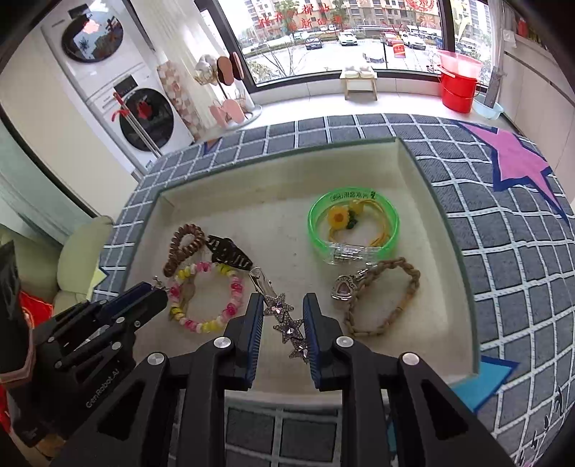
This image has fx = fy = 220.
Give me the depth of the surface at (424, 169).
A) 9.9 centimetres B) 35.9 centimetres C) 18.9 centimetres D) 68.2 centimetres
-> C)
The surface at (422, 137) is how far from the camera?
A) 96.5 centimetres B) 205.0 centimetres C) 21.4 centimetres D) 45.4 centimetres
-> C)
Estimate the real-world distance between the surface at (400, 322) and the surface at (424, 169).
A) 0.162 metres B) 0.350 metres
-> A)
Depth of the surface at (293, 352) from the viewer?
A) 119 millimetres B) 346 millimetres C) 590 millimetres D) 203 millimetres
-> A)
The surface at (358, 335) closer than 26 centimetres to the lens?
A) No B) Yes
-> B)
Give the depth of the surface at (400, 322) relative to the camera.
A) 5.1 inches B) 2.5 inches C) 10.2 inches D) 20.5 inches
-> A)
